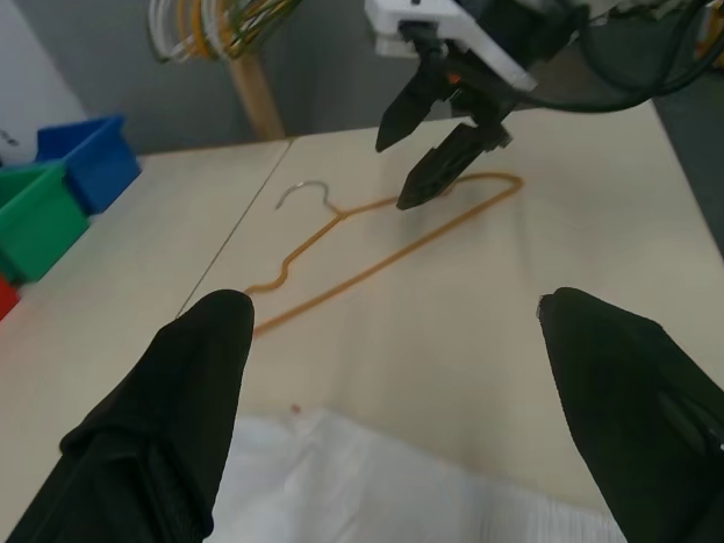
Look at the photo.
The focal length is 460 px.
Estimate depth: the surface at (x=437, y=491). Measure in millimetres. 223 millimetres
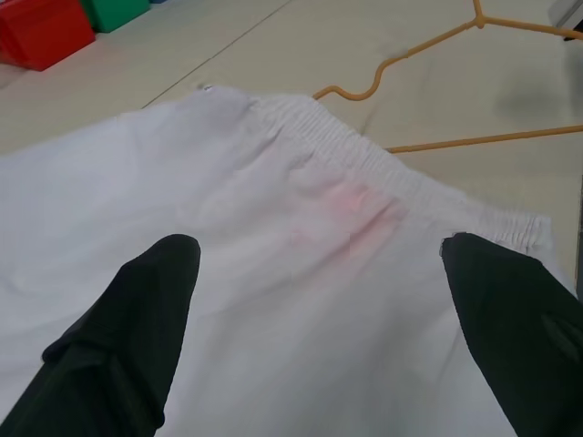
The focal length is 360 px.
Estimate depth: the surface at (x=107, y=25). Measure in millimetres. 519 millimetres
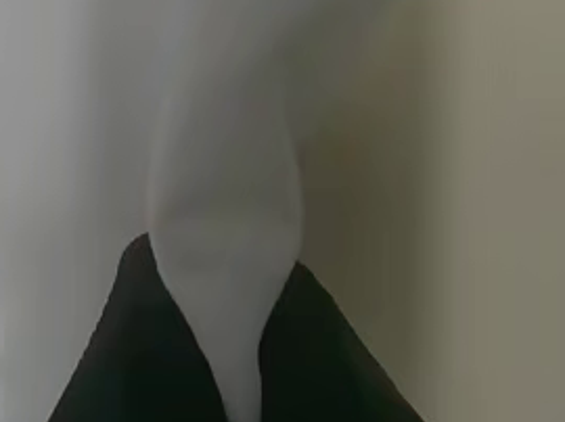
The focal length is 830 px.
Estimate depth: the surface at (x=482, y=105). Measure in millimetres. 133 millimetres
